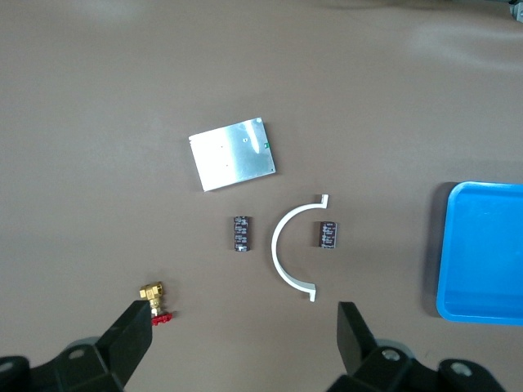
Input: By how much, and which way, is the dark electrolytic capacitor off to the side of the gripper?
Output: Right 13 cm.
Input: How much further along its pointing direction must the tool tip go to reach the level of the dark electrolytic capacitor?
Output: 41 cm.
